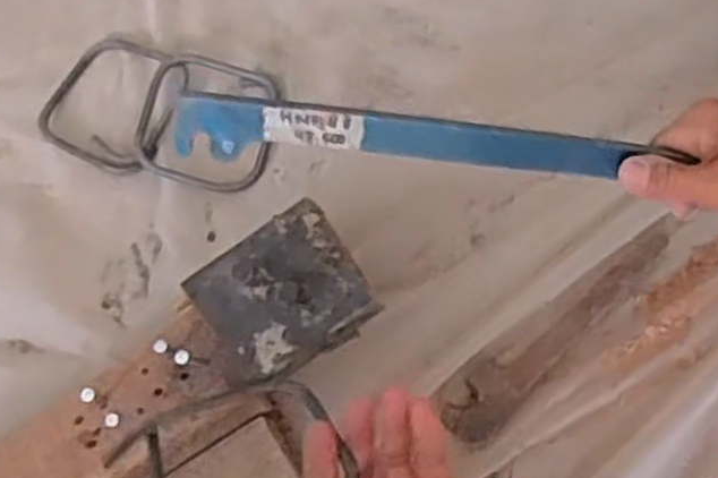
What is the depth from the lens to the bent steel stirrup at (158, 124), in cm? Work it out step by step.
Edges: (45, 102), (270, 157)
Real size across the line of sight ≈ 17.4 cm
Apparent size = sqrt((270 - 45)^2 + (157 - 102)^2) = 232 px
Focal length ≈ 890 px
Distance = focal length * real size / apparent size = 890 * 17.4 / 232 = 66.7 cm
